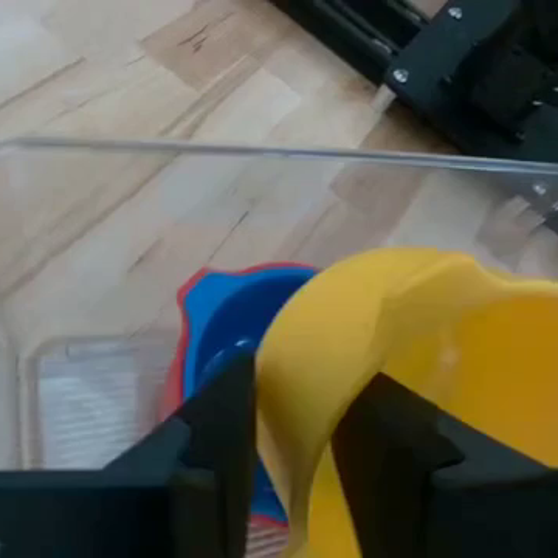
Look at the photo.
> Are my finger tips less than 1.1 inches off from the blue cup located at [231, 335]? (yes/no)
no
